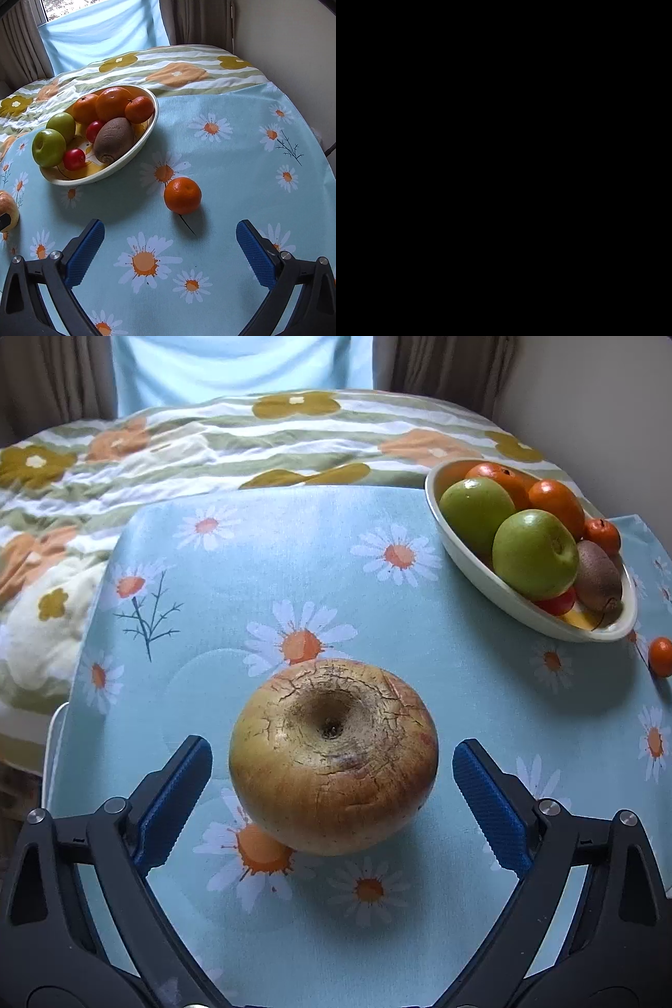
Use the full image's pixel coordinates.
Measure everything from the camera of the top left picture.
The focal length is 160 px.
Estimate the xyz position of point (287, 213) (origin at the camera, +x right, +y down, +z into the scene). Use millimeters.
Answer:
(140, 51, 142)

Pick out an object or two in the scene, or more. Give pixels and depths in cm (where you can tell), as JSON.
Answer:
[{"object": "light blue curtain", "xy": [102, 34]}, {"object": "oval cream ceramic bowl", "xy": [152, 124], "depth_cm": 18.3}, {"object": "small round orange mandarin", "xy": [182, 195], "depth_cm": 14.0}]

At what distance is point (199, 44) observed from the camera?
94.0 cm

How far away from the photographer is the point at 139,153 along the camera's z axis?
0.677 feet

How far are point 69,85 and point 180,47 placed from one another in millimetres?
751

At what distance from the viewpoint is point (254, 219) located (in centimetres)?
14.6

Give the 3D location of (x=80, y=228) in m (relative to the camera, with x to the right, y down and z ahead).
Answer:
(-0.106, 0.071, 0.160)

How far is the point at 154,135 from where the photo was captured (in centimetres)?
22.0

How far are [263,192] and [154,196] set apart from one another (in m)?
0.128

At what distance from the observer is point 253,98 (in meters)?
0.252

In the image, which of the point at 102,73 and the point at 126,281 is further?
the point at 102,73

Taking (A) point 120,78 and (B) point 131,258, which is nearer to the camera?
(B) point 131,258

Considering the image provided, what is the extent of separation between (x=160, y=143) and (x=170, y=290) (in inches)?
6.86

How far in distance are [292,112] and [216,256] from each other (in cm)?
28.5

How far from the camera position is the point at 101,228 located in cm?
10.3

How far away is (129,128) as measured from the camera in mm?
185

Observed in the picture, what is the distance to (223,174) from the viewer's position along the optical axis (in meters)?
0.178

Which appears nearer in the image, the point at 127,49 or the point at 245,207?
the point at 245,207
